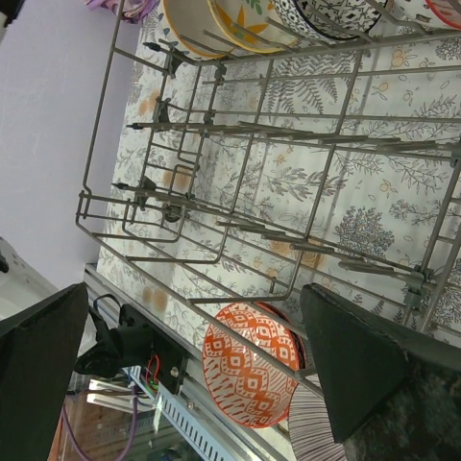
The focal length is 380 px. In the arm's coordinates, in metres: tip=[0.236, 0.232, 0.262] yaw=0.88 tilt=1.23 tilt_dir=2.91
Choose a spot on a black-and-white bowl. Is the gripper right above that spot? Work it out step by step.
Black-and-white bowl: pixel (353, 14)
Going straight down, the gripper lands at: (415, 282)
Offset right in the picture ≈ -0.026 m
Offset up in the picture ≈ 0.228 m
Picture right, in the arm's axes = (cos(yaw), sin(yaw)) = (cos(0.88), sin(0.88)) = (0.637, 0.771)
Picture up, in the arm's axes = (-sin(yaw), cos(yaw)) = (-0.771, 0.637)
Move = offset right × picture right + offset up × picture up = -0.026 × (0.637, 0.771) + 0.228 × (-0.771, 0.637) = (-0.192, 0.125) m
Goal = tip + move = (0.236, 0.232) + (-0.192, 0.125) = (0.044, 0.357) m
Distance to move = √((-0.192)² + 0.125²) = 0.229 m
Lined up (within 0.02 m)? 0.229 ≥ 0.02, so no
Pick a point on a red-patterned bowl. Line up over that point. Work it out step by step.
Red-patterned bowl: pixel (247, 388)
Going straight down, the gripper lands at: (415, 282)
Offset right in the picture ≈ -0.178 m
Offset up in the picture ≈ -0.112 m
Picture right, in the arm's axes = (cos(yaw), sin(yaw)) = (cos(0.88), sin(0.88)) = (0.637, 0.771)
Picture up, in the arm's axes = (-sin(yaw), cos(yaw)) = (-0.771, 0.637)
Move = offset right × picture right + offset up × picture up = -0.178 × (0.637, 0.771) + (-0.112) × (-0.771, 0.637) = (-0.027, -0.209) m
Goal = tip + move = (0.236, 0.232) + (-0.027, -0.209) = (0.209, 0.023) m
Distance to move = √((-0.027)² + (-0.209)²) = 0.211 m
Lined up to begin with (within 0.02 m)? 0.211 ≥ 0.02, so no
